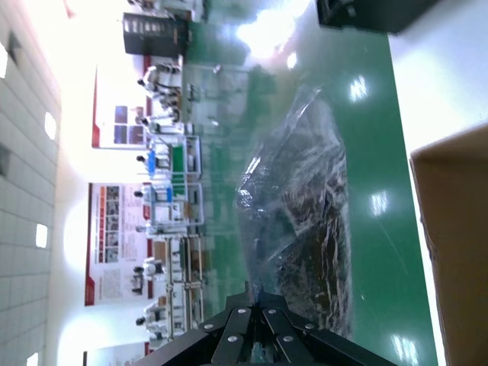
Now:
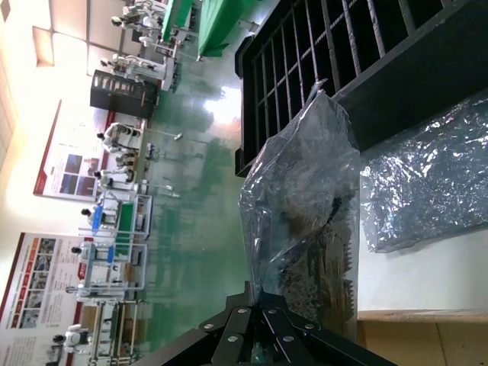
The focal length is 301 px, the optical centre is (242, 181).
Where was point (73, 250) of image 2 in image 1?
[135, 194]
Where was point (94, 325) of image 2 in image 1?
[166, 258]
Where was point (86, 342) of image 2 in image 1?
[161, 271]
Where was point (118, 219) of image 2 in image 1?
[171, 162]
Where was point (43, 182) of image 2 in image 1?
[98, 135]
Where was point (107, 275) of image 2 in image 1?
[169, 214]
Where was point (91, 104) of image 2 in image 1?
[127, 51]
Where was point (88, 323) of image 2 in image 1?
[160, 256]
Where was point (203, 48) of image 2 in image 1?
out of view
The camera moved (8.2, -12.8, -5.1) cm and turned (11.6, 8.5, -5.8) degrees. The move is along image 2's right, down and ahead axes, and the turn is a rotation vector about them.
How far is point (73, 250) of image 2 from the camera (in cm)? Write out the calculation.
Same point in image 1: (135, 194)
Lens distortion: small
With the camera's turn undone = (135, 194) rotated by (-11.6, -8.5, 5.8) degrees = (73, 245)
Disparity in y = 245 - 250 = -5 px, too small to triangulate
Estimated depth ~ 644.8 cm
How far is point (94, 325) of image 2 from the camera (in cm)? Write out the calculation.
Same point in image 1: (166, 258)
Lens distortion: small
With the camera's turn undone = (166, 258) rotated by (-11.6, -8.5, 5.8) degrees = (96, 322)
Disparity in y = 322 - 325 = -3 px, too small to triangulate
Estimated depth ~ 568.6 cm
